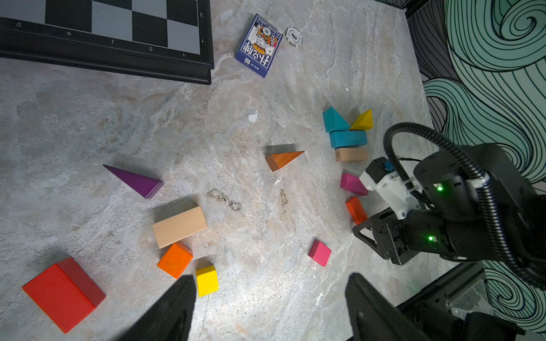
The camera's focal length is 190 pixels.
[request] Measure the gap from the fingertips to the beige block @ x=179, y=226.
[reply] ~18 centimeters.
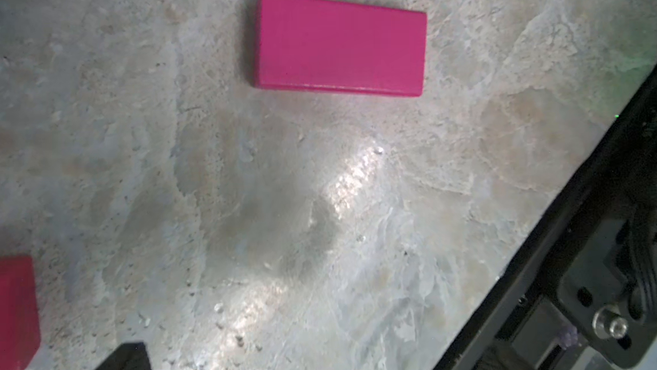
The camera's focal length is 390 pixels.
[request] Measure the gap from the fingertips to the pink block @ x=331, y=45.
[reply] ~9 centimeters.
